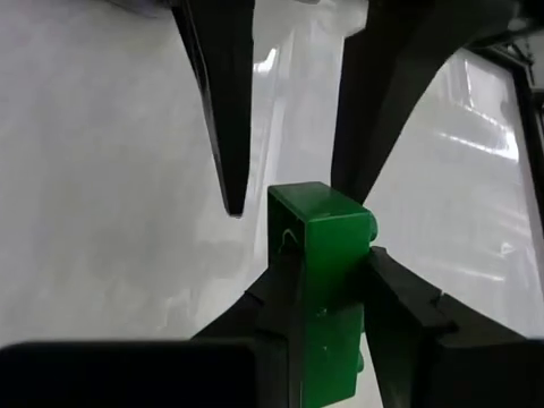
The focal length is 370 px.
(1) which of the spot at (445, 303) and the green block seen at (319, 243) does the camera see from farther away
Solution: green block seen at (319, 243)
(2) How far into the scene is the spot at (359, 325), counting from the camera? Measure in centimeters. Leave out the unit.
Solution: 10.9
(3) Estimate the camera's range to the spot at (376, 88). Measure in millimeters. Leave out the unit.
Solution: 120
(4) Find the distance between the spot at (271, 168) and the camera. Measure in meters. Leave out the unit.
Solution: 0.317
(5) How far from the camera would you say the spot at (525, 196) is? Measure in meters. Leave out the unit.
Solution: 0.431
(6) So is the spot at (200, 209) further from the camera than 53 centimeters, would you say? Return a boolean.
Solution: false
